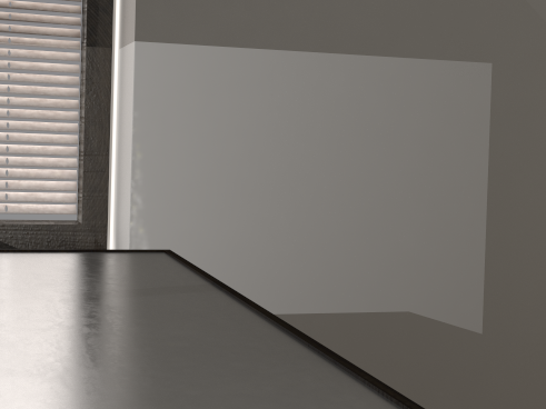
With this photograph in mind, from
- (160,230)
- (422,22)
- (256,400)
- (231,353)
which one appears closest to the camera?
(256,400)

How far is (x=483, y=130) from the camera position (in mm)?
3017

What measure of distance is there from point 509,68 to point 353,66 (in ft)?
1.71

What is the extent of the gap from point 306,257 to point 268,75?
54cm

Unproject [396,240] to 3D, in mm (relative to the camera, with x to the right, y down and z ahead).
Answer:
(372, 109, 2961)

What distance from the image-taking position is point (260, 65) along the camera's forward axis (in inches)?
110

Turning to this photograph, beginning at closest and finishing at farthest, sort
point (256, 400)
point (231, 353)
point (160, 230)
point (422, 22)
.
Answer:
point (256, 400), point (231, 353), point (160, 230), point (422, 22)

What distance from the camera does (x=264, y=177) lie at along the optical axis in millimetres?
2825

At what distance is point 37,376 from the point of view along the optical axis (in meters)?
1.07

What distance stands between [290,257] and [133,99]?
64cm

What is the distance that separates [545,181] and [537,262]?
0.85 ft

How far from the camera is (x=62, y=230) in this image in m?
2.94

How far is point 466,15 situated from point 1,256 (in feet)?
5.31

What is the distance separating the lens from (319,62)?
285 cm

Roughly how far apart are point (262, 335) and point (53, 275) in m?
0.62

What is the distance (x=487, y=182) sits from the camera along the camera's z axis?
303 cm

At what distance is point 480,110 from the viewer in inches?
118

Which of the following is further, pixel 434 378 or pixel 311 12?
pixel 434 378

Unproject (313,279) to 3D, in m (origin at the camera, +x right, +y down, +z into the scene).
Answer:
(0.12, 0.22, 2.89)

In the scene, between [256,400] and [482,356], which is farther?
[482,356]

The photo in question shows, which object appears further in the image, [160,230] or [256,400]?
[160,230]

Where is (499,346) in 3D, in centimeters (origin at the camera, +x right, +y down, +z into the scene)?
(72, 45, 309)

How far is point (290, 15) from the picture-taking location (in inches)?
111
